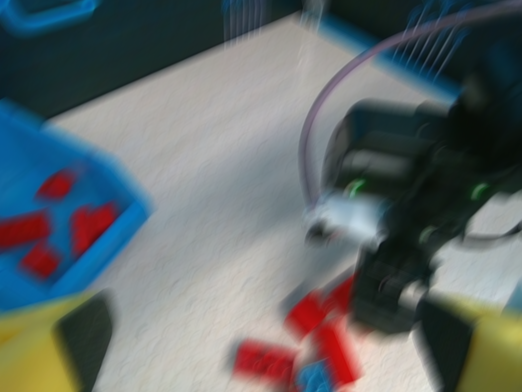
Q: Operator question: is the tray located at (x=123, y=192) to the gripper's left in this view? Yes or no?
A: Yes
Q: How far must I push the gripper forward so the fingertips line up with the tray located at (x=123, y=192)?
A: 28.1 cm
